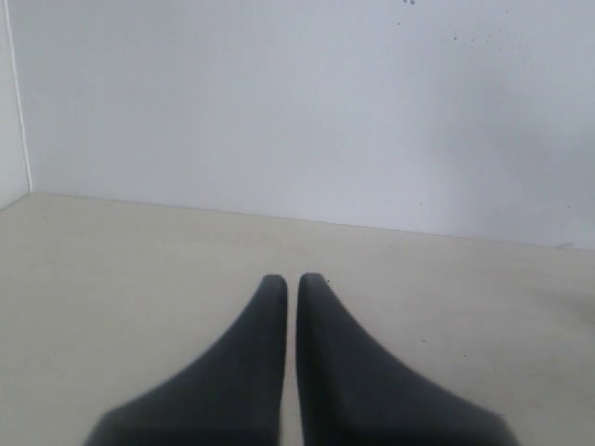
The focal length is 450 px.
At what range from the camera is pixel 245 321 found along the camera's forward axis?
0.097 metres

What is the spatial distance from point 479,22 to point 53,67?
577 mm

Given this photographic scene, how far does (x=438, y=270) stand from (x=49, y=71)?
60.7cm

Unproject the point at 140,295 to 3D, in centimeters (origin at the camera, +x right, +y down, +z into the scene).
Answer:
(-16.9, 10.3, 50.6)

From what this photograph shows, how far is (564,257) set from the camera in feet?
2.154

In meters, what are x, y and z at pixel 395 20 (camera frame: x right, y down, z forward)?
(0.133, -0.233, 0.577)

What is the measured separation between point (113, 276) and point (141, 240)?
0.093m

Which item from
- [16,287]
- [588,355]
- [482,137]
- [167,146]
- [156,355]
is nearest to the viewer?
[156,355]

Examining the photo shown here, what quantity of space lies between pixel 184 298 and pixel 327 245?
0.227m

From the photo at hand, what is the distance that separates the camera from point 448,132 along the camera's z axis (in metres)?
0.630

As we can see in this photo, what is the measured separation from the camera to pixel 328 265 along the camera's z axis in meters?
0.592

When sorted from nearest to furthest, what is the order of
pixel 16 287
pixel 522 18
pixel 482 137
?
pixel 16 287, pixel 522 18, pixel 482 137

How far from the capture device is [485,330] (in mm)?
487

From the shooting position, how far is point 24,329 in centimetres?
44.1

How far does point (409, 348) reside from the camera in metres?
0.450

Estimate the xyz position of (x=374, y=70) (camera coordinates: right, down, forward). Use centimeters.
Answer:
(11.2, -17.9, 60.4)

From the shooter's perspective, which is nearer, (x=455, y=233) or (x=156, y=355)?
(x=156, y=355)

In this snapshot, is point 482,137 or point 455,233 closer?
point 482,137

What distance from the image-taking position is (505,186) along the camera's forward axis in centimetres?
65.5

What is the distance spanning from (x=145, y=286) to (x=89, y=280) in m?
0.066

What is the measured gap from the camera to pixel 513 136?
0.625m

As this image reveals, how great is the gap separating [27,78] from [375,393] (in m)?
0.729

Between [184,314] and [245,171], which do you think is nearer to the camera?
[184,314]
